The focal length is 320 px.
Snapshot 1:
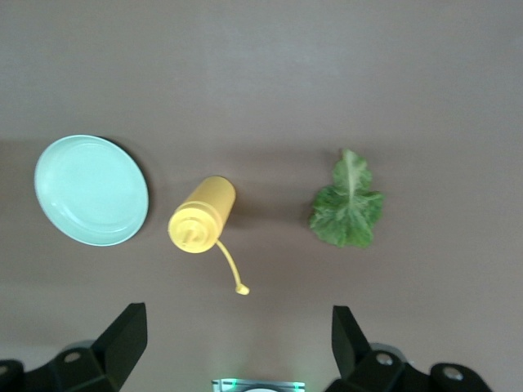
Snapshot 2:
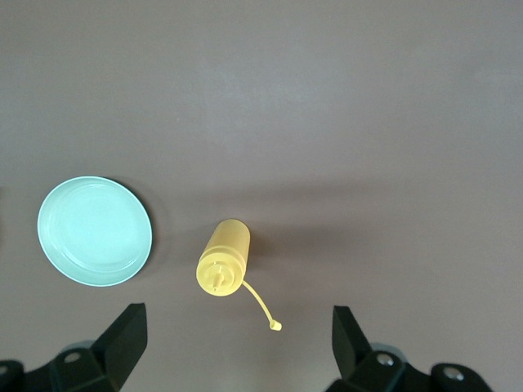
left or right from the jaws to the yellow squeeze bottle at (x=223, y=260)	left
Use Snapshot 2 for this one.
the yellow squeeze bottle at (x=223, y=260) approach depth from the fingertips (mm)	235
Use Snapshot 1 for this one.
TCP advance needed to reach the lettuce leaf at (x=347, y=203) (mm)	355
